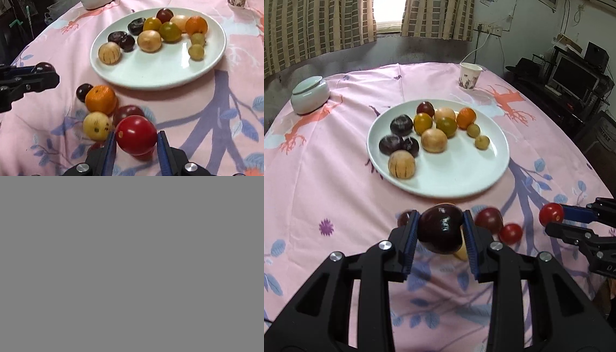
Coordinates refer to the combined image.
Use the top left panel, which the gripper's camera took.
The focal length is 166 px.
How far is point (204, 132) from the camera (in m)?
0.19
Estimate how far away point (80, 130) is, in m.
0.24
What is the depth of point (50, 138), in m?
0.24
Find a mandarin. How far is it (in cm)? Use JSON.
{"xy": [101, 99], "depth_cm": 22.5}
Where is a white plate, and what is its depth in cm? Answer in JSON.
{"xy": [153, 77], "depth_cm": 26.4}
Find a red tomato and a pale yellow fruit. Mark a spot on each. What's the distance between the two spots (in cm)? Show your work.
Red tomato: at (136, 134), depth ≈ 11.2 cm
Pale yellow fruit: at (97, 126), depth ≈ 20.0 cm
Difference across the image ≈ 5.2 cm
Depth difference = 20.0 - 11.2 = 8.8 cm
Straight-line distance = √(difference across the image² + depth difference²) = √(5.2² + 8.8²) = 10.2 cm
